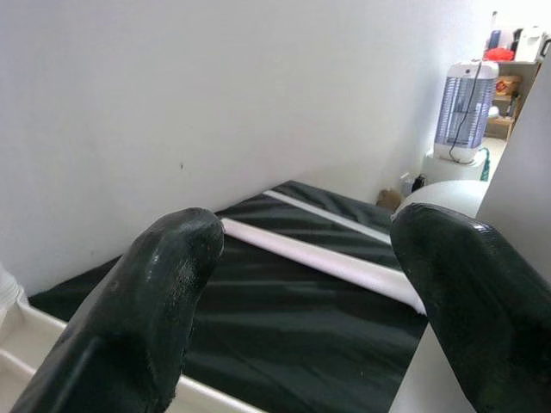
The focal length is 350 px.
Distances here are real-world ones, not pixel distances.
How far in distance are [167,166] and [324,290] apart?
0.347 m

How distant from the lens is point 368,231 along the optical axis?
0.685 metres

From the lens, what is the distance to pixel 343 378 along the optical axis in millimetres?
381

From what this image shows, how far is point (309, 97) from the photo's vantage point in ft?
2.787

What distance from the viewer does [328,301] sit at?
0.492 meters

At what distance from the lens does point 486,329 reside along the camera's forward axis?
0.211ft

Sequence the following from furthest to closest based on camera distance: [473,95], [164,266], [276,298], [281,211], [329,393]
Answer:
[473,95]
[281,211]
[276,298]
[329,393]
[164,266]

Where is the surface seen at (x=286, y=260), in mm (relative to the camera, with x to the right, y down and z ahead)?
(10, 89, 570)

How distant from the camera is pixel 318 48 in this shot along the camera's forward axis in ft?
2.681

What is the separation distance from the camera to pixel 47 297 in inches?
19.39

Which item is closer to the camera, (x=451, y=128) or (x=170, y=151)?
(x=170, y=151)

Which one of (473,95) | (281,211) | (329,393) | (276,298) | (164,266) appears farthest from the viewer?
(473,95)

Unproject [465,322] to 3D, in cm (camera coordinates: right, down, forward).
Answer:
(3.7, 2.3, 7.0)

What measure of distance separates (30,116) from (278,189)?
1.717 feet

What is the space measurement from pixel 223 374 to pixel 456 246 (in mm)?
368

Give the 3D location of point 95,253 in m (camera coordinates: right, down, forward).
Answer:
(-0.296, 0.077, 0.559)

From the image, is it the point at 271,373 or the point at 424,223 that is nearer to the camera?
the point at 424,223

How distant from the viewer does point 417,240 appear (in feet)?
0.292

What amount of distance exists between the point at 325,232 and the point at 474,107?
0.949 metres

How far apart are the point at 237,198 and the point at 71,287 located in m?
0.377

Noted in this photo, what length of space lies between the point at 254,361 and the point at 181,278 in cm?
36.5

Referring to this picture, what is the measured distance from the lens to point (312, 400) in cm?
35.7

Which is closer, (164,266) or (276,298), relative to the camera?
(164,266)
